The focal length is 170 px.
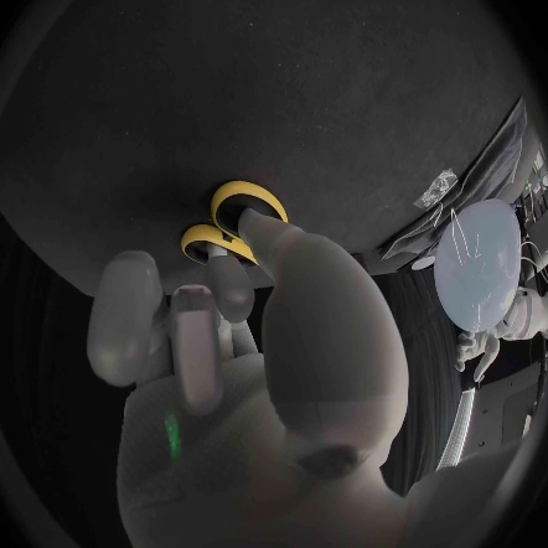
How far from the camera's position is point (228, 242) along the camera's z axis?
0.14 metres

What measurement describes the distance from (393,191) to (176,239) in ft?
0.70

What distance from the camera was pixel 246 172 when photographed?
0.321ft

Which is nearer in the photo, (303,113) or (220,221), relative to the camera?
(303,113)

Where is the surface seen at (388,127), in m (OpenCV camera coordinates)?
(0.079, -0.078, 0.081)

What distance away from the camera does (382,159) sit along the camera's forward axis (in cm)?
10.4

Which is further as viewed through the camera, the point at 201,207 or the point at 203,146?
the point at 201,207

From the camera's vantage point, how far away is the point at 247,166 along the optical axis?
3.72 inches

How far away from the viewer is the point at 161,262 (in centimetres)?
15.3

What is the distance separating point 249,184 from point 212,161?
2.8 cm

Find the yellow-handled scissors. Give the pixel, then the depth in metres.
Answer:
(234,222), 0.129 metres

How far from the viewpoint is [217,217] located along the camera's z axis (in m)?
0.12

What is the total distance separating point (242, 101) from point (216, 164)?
0.04 m

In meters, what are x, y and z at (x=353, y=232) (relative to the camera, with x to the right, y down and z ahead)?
(0.102, -0.042, 0.196)

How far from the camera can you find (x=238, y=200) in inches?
4.61

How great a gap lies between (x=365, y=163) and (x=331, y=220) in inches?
2.47

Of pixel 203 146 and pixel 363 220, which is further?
pixel 363 220

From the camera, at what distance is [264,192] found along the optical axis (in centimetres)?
11.5
